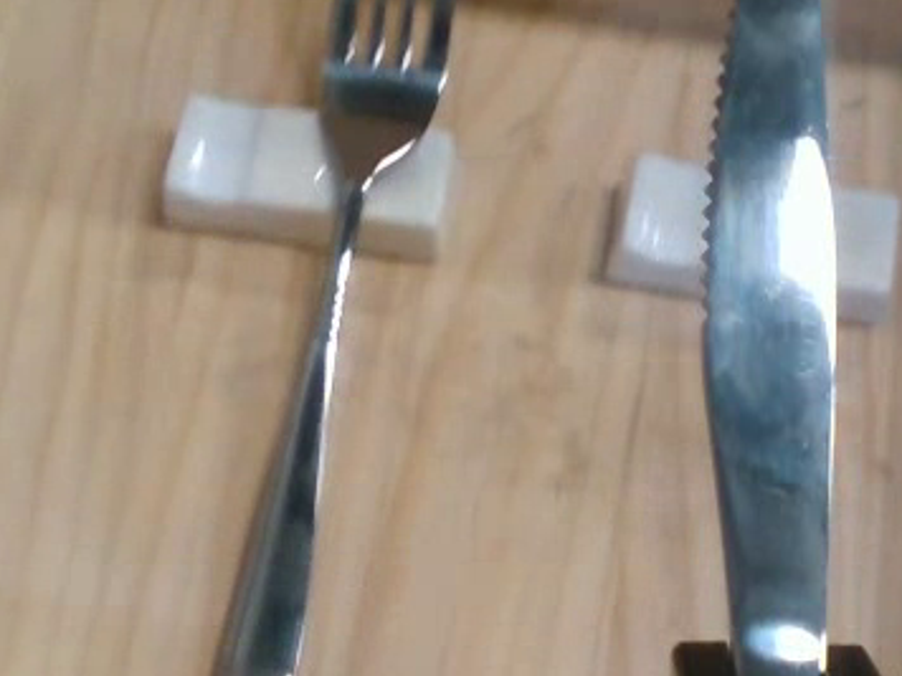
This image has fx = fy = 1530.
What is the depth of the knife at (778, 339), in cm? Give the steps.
Physical span ≈ 1.4 cm
Opposite edges: (705, 339), (832, 339)
Span in the image = 832 - 705 = 127 px
Distance = focal length * physical span / span in the image = 1530 * 1.4 / 127 = 16.9 cm
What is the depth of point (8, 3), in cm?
44.6
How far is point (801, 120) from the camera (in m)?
0.170
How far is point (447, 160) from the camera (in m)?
0.415
